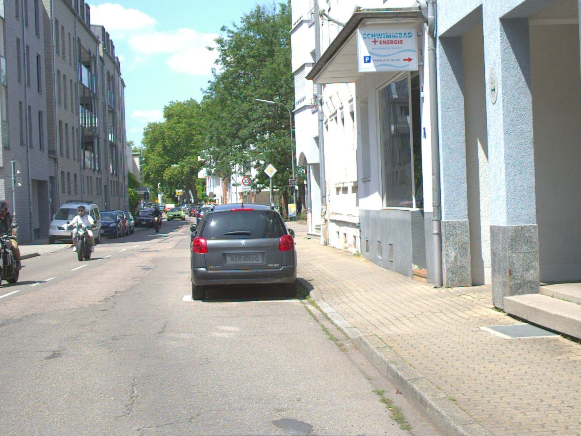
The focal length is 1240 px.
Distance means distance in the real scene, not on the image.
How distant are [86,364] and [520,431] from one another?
5460 millimetres

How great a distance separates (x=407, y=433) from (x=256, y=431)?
3.39 feet

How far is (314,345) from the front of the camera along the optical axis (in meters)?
13.6

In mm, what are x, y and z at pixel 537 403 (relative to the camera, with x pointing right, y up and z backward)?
(1731, -1285, -8738)

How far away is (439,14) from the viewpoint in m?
18.0

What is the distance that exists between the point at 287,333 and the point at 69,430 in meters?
6.54

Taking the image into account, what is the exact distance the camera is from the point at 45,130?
201ft

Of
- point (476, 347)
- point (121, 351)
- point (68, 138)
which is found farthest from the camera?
point (68, 138)

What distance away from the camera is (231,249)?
19.2 m

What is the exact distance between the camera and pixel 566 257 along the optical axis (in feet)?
60.7

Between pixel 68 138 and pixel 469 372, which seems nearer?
pixel 469 372

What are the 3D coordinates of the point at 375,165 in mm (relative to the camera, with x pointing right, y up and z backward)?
(1865, 1152, -27447)

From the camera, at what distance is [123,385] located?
10.7m

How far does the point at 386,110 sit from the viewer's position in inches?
965

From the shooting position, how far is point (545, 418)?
26.5ft

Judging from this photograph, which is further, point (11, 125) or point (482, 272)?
point (11, 125)

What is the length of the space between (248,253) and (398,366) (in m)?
8.44

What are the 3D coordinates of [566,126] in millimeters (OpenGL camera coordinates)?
(4083, 1349, -18485)

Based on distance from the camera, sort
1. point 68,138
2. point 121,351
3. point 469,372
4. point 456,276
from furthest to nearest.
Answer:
point 68,138 > point 456,276 > point 121,351 > point 469,372

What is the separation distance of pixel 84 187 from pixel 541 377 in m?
66.9

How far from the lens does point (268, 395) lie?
10175mm

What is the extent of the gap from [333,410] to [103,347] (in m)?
4.81

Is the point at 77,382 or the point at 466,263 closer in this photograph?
the point at 77,382
